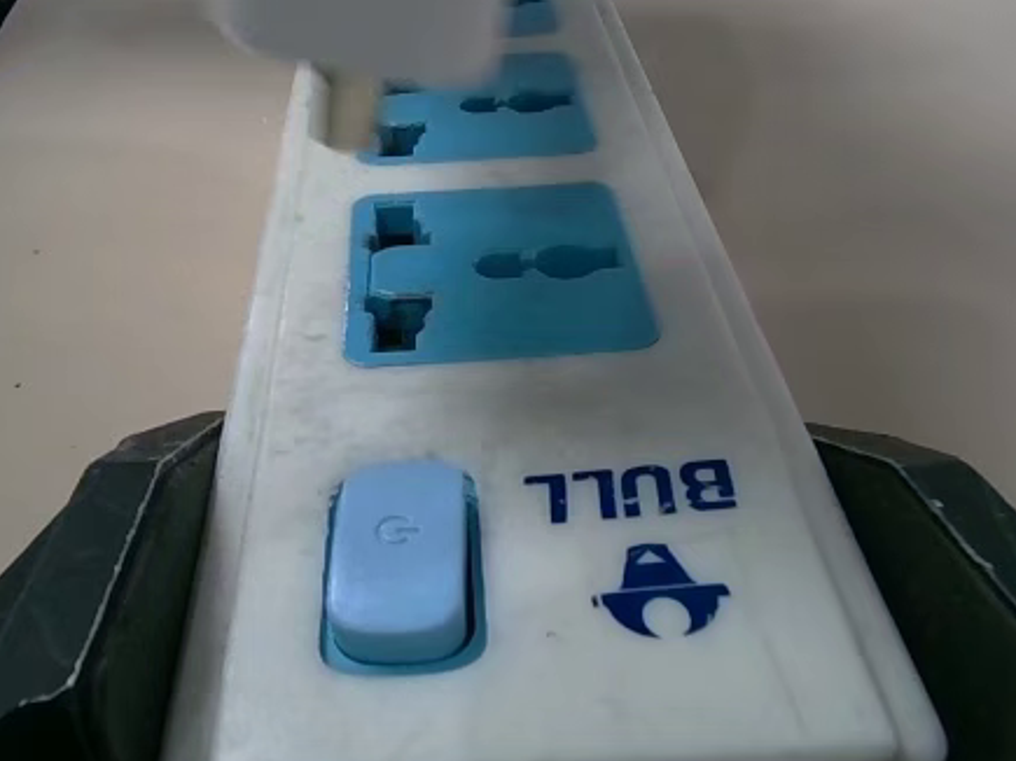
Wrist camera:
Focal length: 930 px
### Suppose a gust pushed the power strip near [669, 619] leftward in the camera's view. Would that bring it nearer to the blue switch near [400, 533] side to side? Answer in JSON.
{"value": "yes"}

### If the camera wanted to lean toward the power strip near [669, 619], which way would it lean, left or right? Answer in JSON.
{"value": "right"}

